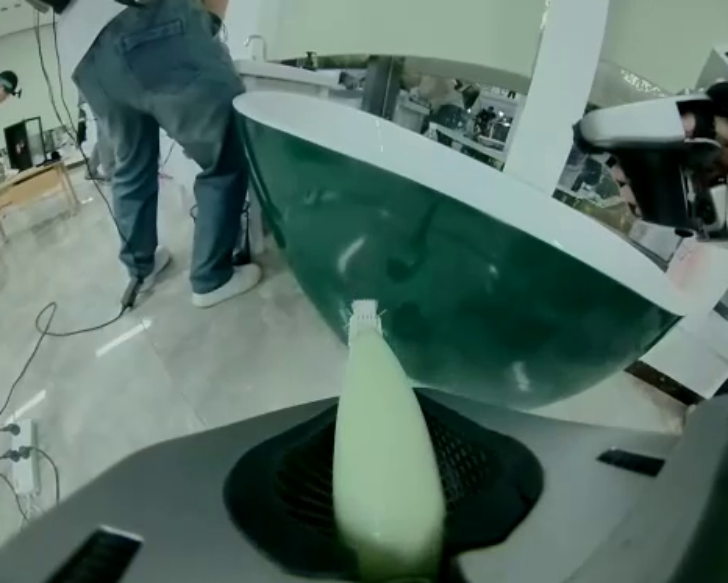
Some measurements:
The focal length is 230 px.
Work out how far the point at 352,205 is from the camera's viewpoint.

Around 14.1 inches.

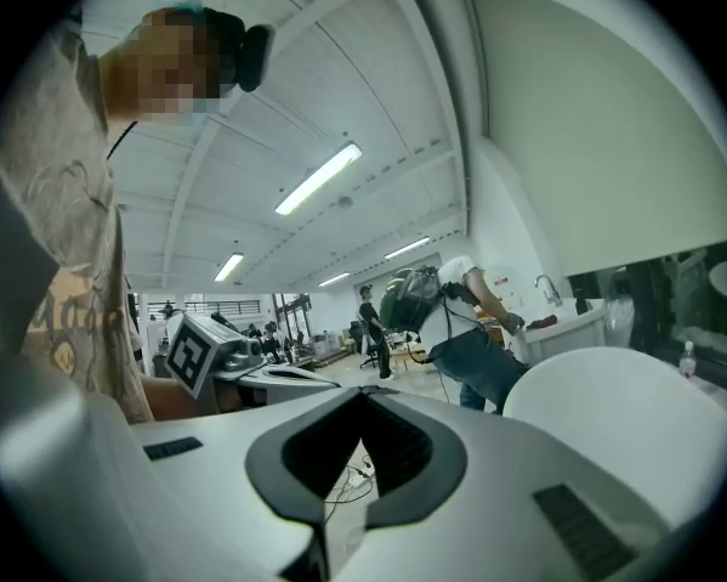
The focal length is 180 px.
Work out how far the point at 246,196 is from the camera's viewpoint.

Around 77.4 inches.

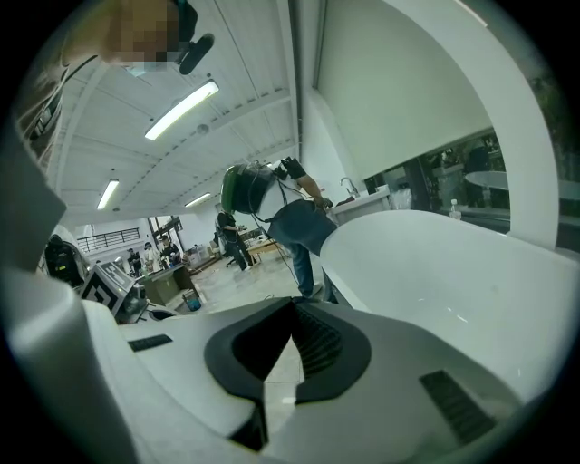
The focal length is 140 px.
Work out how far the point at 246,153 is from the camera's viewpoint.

Around 140.4 inches.

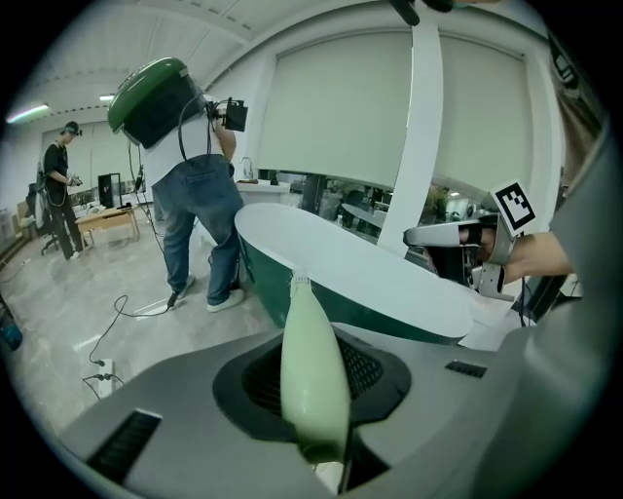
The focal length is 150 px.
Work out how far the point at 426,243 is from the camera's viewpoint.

Around 6.7 inches.

